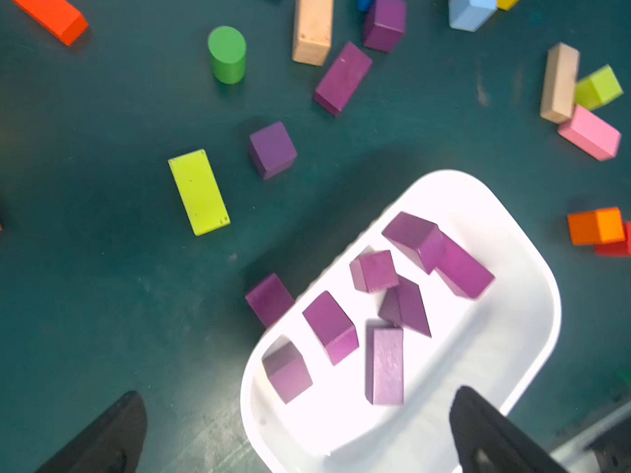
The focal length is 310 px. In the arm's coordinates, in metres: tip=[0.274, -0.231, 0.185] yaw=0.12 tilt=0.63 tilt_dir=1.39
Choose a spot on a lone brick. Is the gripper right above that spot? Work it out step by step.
Lone brick: at (269, 299)
Spot straight below the gripper: (257, 317)
Error right in the picture ≈ 0.009 m
Error up in the picture ≈ 0.012 m
Picture right, in the arm's axes = (cos(yaw), sin(yaw)) = (cos(0.12), sin(0.12)) = (0.993, 0.120)
Picture up, in the arm's axes = (-sin(yaw), cos(yaw)) = (-0.120, 0.993)
Move = error right * picture right + error up * picture up = 0.009 * (0.993, 0.120) + 0.012 * (-0.120, 0.993) = (0.007, 0.013) m
New position = tip + move = (0.274, -0.231) + (0.007, 0.013) = (0.281, -0.218) m
Length of the move = sqrt(0.007^2 + 0.013^2) = 0.015 m
Lined up (within 0.02 m)? 0.015 < 0.02, so yes
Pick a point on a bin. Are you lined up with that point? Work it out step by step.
Bin: at (481, 352)
Spot straight below the gripper: (257, 317)
Error right in the picture ≈ 0.199 m
Error up in the picture ≈ -0.036 m
Picture right, in the arm's axes = (cos(yaw), sin(yaw)) = (cos(0.12), sin(0.12)) = (0.993, 0.120)
Picture up, in the arm's axes = (-sin(yaw), cos(yaw)) = (-0.120, 0.993)
Move = error right * picture right + error up * picture up = 0.199 * (0.993, 0.120) + (-0.036) * (-0.120, 0.993) = (0.202, -0.012) m
New position = tip + move = (0.274, -0.231) + (0.202, -0.012) = (0.476, -0.243) m
Length of the move = sqrt(0.202^2 + (-0.012)^2) = 0.202 m
Lined up (within 0.02 m)? 0.202 >= 0.02, so no
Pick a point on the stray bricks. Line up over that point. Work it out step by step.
Stray bricks: at (342, 78)
Spot straight below the gripper: (257, 317)
Error right in the picture ≈ 0.075 m
Error up in the picture ≈ 0.192 m
Picture right, in the arm's axes = (cos(yaw), sin(yaw)) = (cos(0.12), sin(0.12)) = (0.993, 0.120)
Picture up, in the arm's axes = (-sin(yaw), cos(yaw)) = (-0.120, 0.993)
Move = error right * picture right + error up * picture up = 0.075 * (0.993, 0.120) + 0.192 * (-0.120, 0.993) = (0.051, 0.200) m
New position = tip + move = (0.274, -0.231) + (0.051, 0.200) = (0.325, -0.031) m
Length of the move = sqrt(0.051^2 + 0.200^2) = 0.206 m
Already lined up (within 0.02 m)? 0.206 >= 0.02, so no
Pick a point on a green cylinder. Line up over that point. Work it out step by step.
Green cylinder: at (227, 55)
Spot straight below the gripper: (257, 317)
Error right in the picture ≈ -0.027 m
Error up in the picture ≈ 0.192 m
Picture right, in the arm's axes = (cos(yaw), sin(yaw)) = (cos(0.12), sin(0.12)) = (0.993, 0.120)
Picture up, in the arm's axes = (-sin(yaw), cos(yaw)) = (-0.120, 0.993)
Move = error right * picture right + error up * picture up = -0.027 * (0.993, 0.120) + 0.192 * (-0.120, 0.993) = (-0.050, 0.187) m
New position = tip + move = (0.274, -0.231) + (-0.050, 0.187) = (0.224, -0.044) m
Length of the move = sqrt((-0.050)^2 + 0.187^2) = 0.194 m
Already lined up (within 0.02 m)? 0.194 >= 0.02, so no
